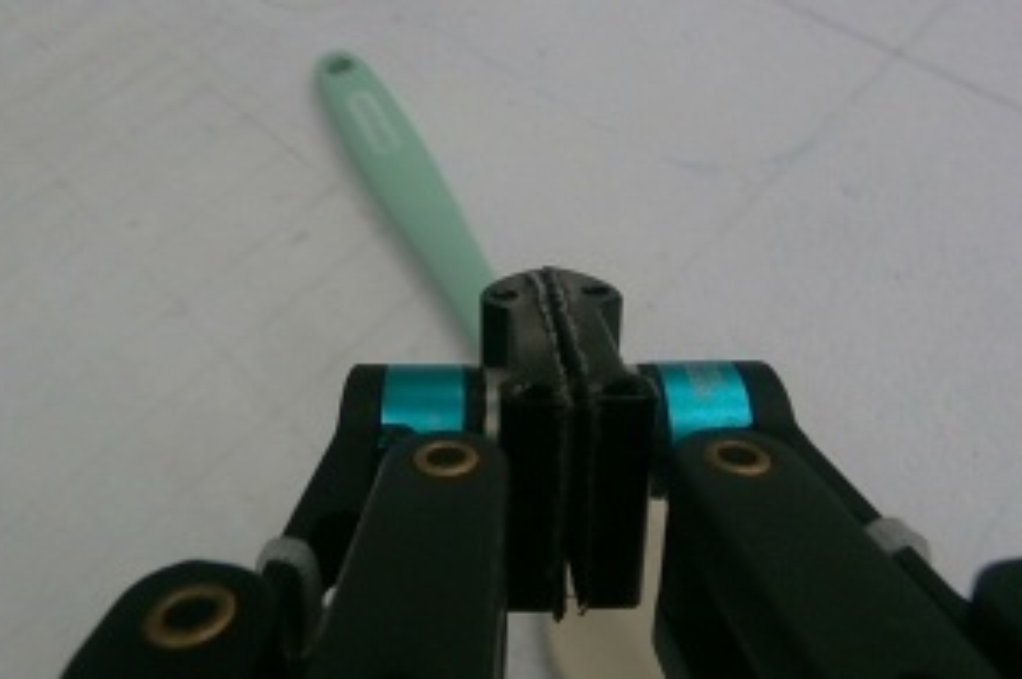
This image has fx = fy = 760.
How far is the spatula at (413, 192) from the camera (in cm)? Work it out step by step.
Physical size ~ 1.7 cm
Edge pixels: (382, 214), (440, 175)
Apparent size = sqrt((440 - 382)**2 + (214 - 175)**2) = 70 px
Depth = focal length * physical size / apparent size = 760 * 1.7 / 70 = 18.5 cm
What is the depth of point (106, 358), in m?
0.17
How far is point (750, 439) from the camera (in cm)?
7.1
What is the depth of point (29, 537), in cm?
14.8
